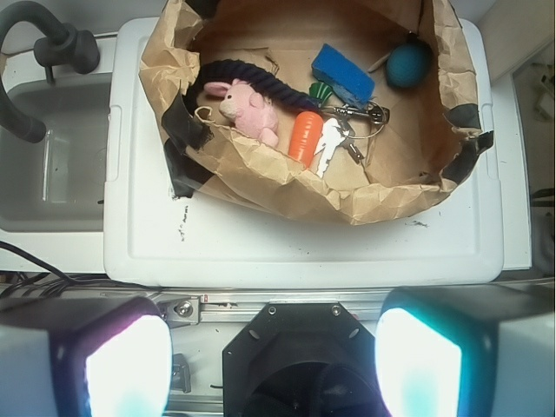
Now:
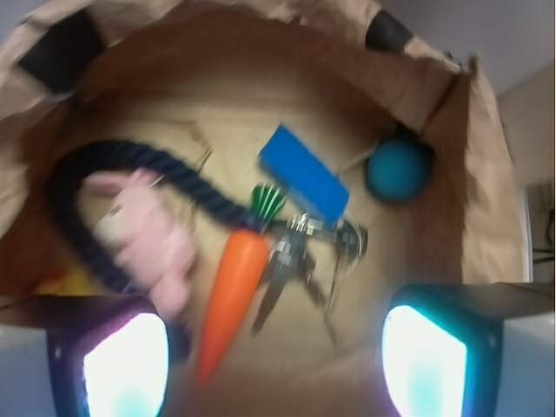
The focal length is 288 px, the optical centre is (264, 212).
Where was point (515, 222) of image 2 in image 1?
[467, 61]
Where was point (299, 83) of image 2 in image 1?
[335, 16]
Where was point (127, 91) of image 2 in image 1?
[220, 33]
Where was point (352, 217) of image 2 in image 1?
[378, 104]
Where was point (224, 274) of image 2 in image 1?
[295, 137]
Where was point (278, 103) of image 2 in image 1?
[321, 32]
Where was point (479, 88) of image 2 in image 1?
out of view
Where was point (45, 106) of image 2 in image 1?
[199, 26]
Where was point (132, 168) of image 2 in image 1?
[231, 78]
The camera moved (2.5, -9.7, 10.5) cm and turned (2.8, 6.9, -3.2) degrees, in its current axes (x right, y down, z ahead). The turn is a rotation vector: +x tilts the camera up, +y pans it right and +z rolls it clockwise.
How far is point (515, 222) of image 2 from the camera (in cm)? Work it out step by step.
In image 1: (467, 61)
Lens distortion: too large to triangulate
Estimated depth ≈ 11.1 cm
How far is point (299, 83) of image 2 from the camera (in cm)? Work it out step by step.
In image 1: (335, 16)
Lens distortion: too large to triangulate
Estimated depth ≈ 20.4 cm
